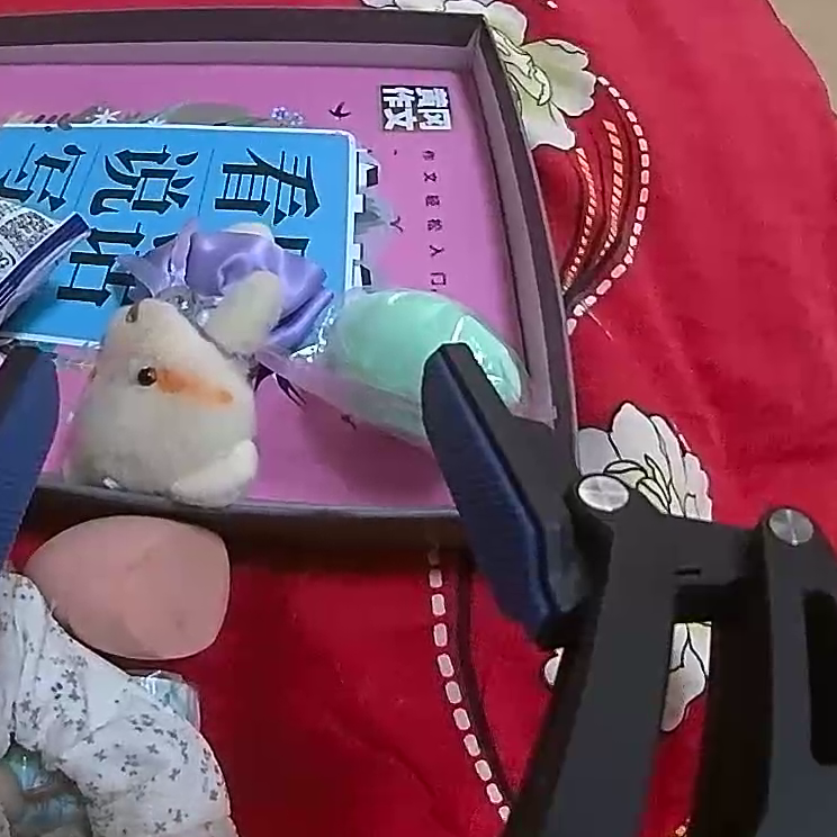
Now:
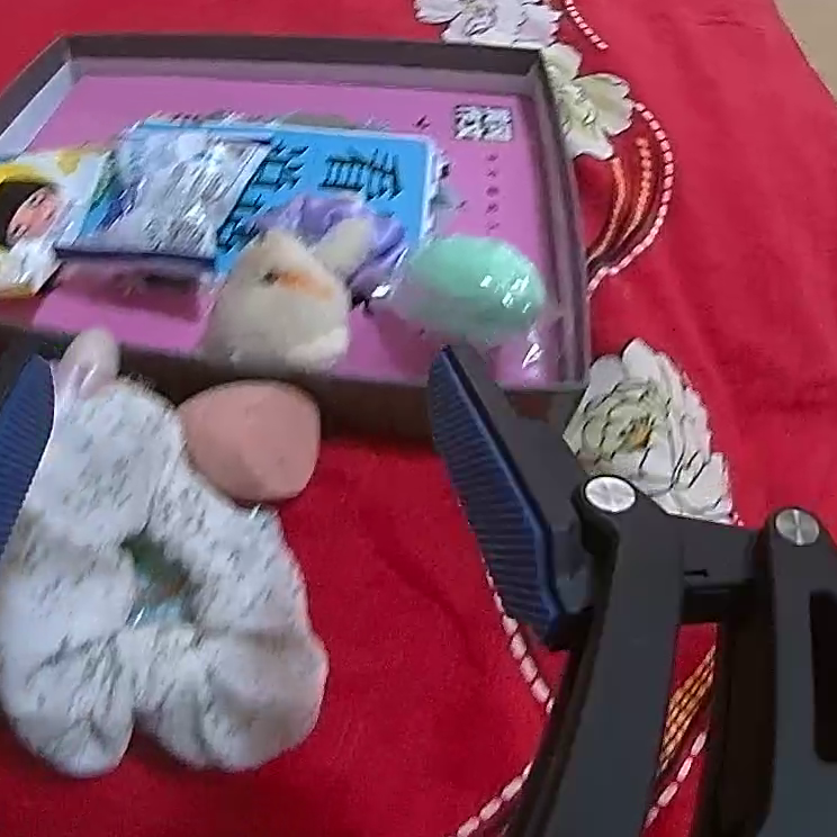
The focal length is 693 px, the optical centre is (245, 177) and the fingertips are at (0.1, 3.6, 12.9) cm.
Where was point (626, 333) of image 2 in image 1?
[613, 395]
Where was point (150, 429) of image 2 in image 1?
[9, 591]
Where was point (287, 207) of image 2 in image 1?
[172, 246]
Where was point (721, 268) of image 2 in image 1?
[710, 283]
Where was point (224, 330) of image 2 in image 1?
[93, 447]
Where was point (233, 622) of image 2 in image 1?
out of view
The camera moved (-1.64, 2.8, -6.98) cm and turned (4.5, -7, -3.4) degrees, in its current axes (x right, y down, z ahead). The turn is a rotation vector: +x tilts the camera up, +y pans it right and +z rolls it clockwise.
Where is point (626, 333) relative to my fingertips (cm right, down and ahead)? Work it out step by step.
Match in image 1: (613, 395)
Lens distortion: large, but it mostly cancels out here
Without the rotation = (613, 395) rotated by (-4.5, 7, 3.4) degrees = (726, 503)
Disparity in y = 503 - 333 = 170 px
Pixels from centre = 503 - 177 = 326 px
Depth = (focal length * move down - pixels from centre * move ahead) / disparity = (693 * 2.8 - 326 * (-6.98)) / 170 = (1940.4 - (-2275.48)) / 170 = 4215.88 / 170 = 24.8 cm
Right of the camera ~ 15.6 cm
Down from the camera ~ 6.4 cm
From the fingertips = (right, down, depth) - fingertips = (15.6, 6.4, 24.8) - (0.1, 3.6, 12.9) = (15.5, 2.8, 11.9) cm
Between the fingers? no
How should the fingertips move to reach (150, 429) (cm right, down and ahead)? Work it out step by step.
Match in image 1: (9, 591)
Lens distortion: too large to triangulate
Estimated depth ~ 18.1 cm
Right of the camera ~ -2.6 cm
Down from the camera ~ 6.9 cm
From the fingertips = (right, down, depth) - fingertips = (-2.6, 6.9, 18.1) - (0.1, 3.6, 12.9) = (-2.7, 3.3, 5.2) cm
Between the fingers? no
